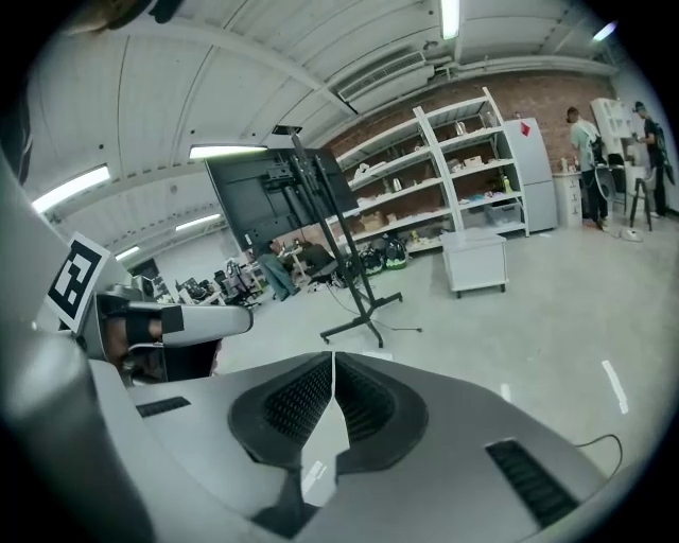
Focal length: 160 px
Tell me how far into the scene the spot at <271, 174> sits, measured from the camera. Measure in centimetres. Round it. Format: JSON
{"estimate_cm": 88}
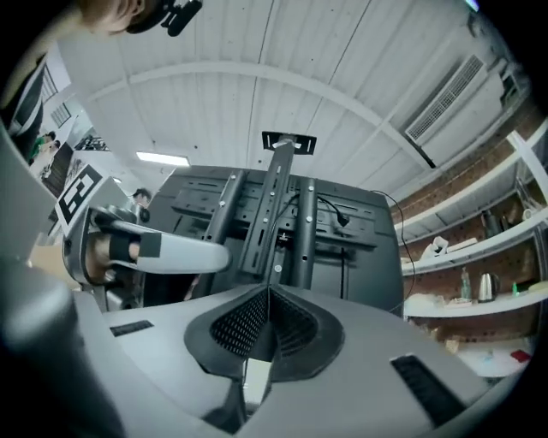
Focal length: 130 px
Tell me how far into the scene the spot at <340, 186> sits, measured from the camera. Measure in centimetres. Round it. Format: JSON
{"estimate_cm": 55}
